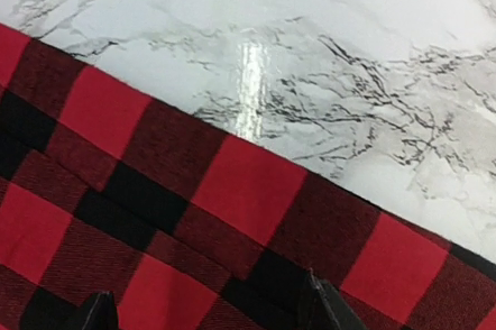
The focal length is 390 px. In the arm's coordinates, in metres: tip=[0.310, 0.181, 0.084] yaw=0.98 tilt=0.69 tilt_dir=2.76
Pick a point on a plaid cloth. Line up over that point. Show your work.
Plaid cloth: at (20, 184)
Where the gripper would land: (223, 268)
Error right in the image ≈ -0.099 m
Error up in the image ≈ 0.036 m
Image right, in the arm's axes = (cos(yaw), sin(yaw)) = (cos(0.98), sin(0.98)) = (0.557, 0.830)
Image up, in the arm's axes = (-sin(yaw), cos(yaw)) = (-0.830, 0.557)
Move = error right × image right + error up × image up = -0.099 × (0.557, 0.830) + 0.036 × (-0.830, 0.557) = (-0.085, -0.062) m
New position = tip + move = (0.310, 0.181) + (-0.085, -0.062) = (0.225, 0.119) m
Distance to move = √((-0.085)² + (-0.062)²) = 0.105 m
Lined up before the move (within 0.02 m)? 0.105 ≥ 0.02, so no
